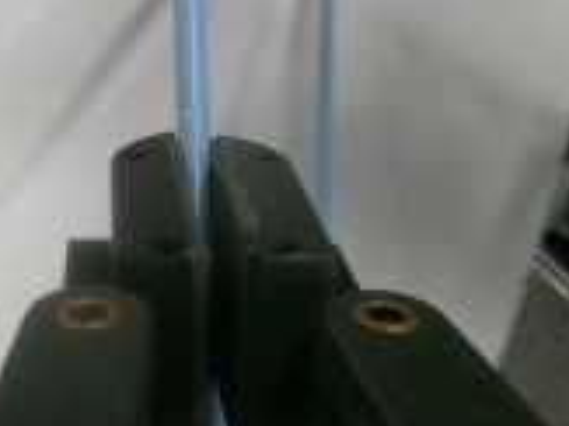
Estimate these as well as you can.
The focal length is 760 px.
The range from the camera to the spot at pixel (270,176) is 108 mm.
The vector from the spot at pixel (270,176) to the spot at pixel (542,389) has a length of 1261 mm.
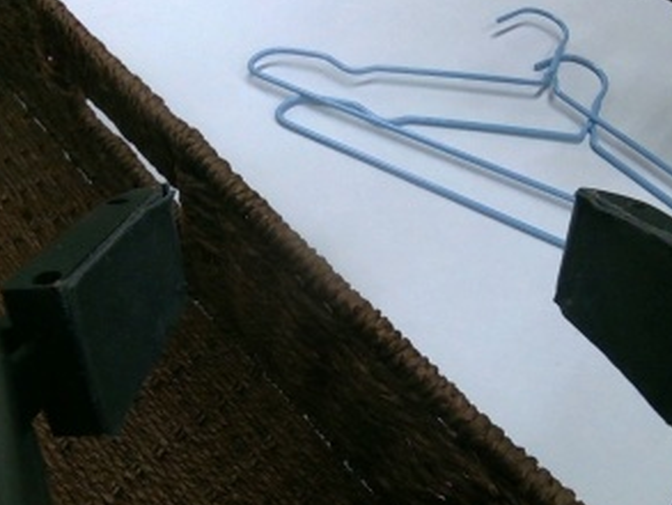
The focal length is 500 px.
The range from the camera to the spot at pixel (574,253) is 97 mm.
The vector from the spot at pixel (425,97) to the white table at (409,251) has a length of 135 mm.
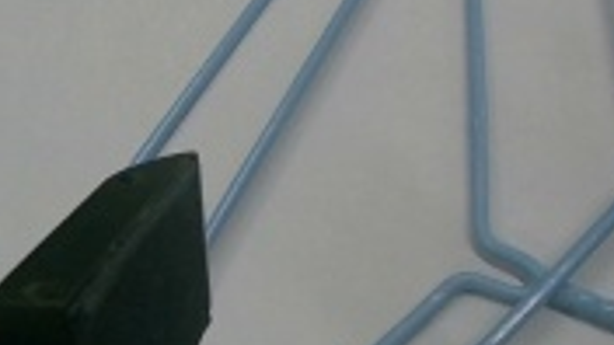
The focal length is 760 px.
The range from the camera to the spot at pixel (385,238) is 196 mm.
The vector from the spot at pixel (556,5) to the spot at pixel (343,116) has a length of 74 mm.
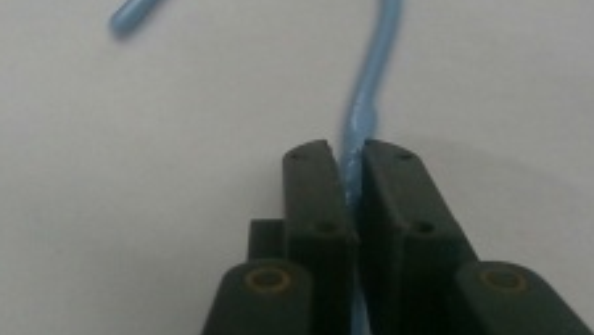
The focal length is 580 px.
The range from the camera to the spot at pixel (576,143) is 112 mm.
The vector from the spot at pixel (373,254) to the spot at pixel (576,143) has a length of 54 mm.
